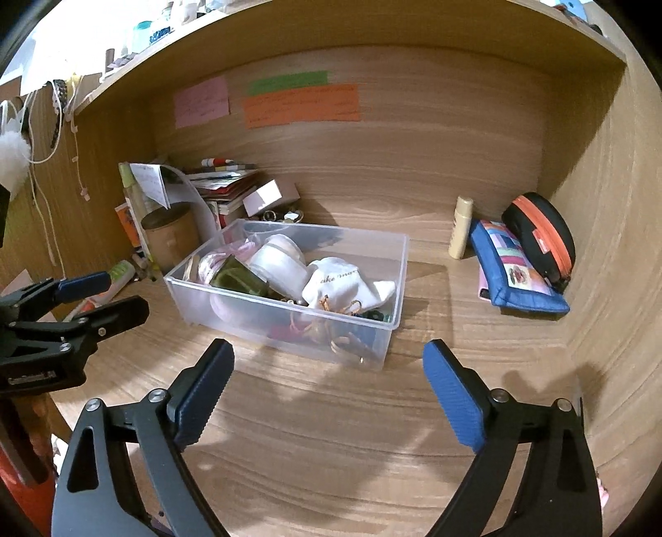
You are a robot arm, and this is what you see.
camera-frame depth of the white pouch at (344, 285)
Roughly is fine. Approximately 25 cm.
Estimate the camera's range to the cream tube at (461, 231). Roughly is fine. Approximately 35 cm.
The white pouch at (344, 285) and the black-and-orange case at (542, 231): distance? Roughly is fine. Approximately 26 cm.
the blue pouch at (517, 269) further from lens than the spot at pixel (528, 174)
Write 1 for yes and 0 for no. 0
